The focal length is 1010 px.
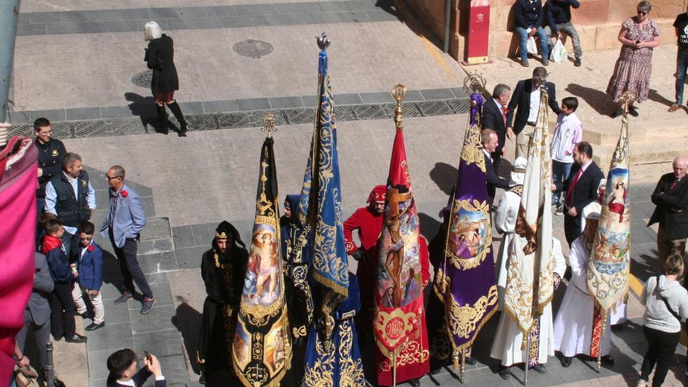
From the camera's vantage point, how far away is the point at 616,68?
15.4m

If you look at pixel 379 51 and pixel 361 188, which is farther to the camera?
pixel 379 51

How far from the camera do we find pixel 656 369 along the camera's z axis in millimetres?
9602

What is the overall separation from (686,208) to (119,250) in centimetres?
623

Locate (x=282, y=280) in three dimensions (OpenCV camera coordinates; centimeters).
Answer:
(-54, 76, 882)

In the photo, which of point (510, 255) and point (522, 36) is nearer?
point (510, 255)

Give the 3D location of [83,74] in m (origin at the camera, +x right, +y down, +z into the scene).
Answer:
(-4.14, -1.90, 16.25)

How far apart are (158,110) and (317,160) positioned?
6579 millimetres

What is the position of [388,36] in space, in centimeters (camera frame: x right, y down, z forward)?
(80, -282, 1811)

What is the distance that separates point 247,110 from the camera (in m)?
15.4

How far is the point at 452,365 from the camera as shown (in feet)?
33.5

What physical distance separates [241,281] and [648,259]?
18.3ft

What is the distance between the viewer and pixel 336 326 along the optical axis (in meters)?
9.27

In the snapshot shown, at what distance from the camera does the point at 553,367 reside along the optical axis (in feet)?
33.6

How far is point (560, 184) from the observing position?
13.2 metres

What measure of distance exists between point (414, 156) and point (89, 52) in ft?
19.9

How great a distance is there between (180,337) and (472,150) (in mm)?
3730

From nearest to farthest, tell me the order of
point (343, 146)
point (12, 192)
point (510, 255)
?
1. point (12, 192)
2. point (510, 255)
3. point (343, 146)

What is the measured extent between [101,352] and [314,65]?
25.8ft

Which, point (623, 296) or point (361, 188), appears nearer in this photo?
point (623, 296)

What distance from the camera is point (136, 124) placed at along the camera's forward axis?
14873 millimetres

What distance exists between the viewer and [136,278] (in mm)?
10794

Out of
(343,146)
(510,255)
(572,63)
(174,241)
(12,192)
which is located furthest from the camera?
(572,63)
